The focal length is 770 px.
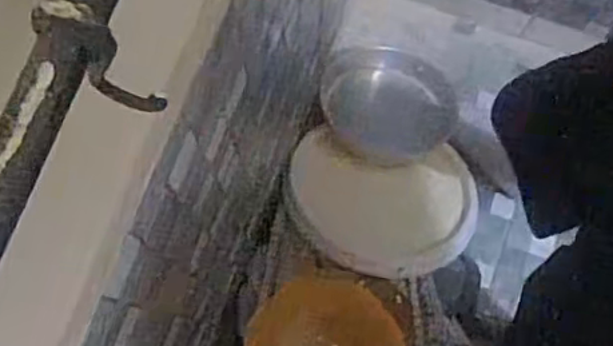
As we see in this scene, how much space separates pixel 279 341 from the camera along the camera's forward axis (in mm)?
1130

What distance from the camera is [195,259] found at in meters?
1.135

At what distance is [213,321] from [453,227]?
1.341 feet

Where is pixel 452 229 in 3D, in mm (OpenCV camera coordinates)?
(232, 90, 1235)

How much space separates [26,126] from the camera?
0.212 m

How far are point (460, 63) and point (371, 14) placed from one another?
18.0 centimetres

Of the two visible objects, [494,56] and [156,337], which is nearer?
[156,337]

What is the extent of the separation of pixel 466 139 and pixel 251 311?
0.498 meters

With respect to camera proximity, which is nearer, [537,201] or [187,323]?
[537,201]

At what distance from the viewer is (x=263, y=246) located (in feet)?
3.815

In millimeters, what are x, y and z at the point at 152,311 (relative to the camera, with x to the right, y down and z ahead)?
(-216, 196, 1084)

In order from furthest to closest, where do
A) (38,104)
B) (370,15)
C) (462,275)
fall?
(370,15), (462,275), (38,104)

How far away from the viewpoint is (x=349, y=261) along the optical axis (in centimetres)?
117.0

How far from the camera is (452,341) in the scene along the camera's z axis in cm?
116.1

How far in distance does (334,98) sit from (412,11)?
0.233 m

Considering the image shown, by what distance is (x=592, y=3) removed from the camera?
122.3 centimetres

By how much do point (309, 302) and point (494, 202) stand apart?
39.6cm

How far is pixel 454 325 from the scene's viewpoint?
1.166m

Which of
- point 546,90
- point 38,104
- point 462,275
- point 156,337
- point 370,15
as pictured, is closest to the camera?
point 38,104

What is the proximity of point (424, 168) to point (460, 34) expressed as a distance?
11.77 inches

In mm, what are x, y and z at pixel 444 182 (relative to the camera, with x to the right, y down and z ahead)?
(223, 15, 1257)

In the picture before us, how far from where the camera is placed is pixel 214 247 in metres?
1.143

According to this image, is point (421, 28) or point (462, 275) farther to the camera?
point (421, 28)
